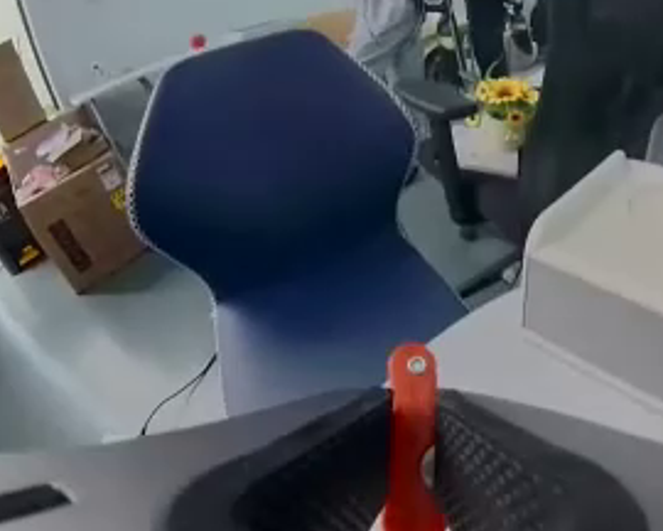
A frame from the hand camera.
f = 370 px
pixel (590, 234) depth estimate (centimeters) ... 16.8
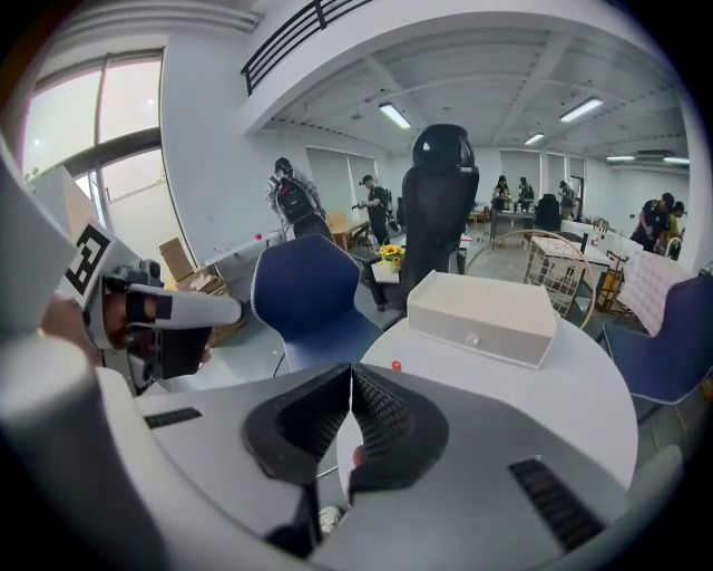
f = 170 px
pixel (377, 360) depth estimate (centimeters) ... 28.5
